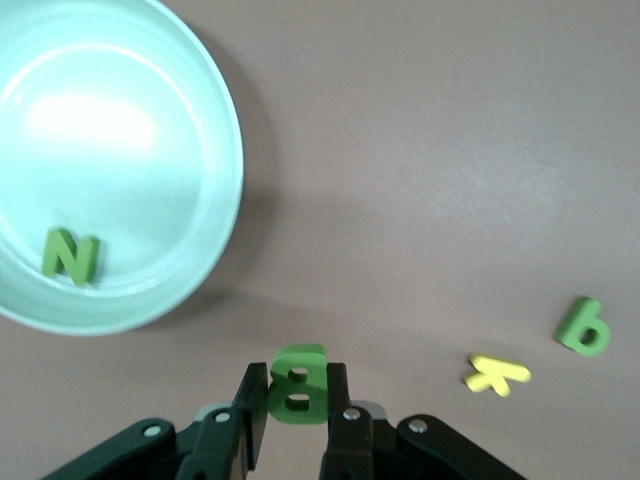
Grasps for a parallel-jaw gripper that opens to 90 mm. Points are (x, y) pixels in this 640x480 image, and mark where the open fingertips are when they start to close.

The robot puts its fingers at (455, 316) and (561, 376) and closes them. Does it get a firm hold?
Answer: No

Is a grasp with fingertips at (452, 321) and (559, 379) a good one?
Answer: No

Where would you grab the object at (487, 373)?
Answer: [[484, 405], [504, 341]]

